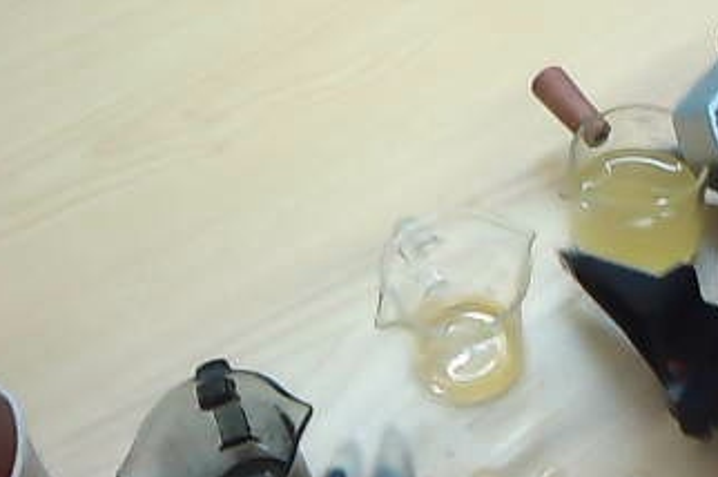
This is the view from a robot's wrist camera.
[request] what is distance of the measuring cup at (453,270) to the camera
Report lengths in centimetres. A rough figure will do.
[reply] 47 cm.
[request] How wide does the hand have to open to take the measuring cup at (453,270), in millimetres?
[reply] 65 mm.
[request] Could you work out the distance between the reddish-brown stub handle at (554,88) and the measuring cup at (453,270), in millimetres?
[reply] 99 mm.
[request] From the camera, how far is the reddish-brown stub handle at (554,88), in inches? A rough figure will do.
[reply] 19 in.
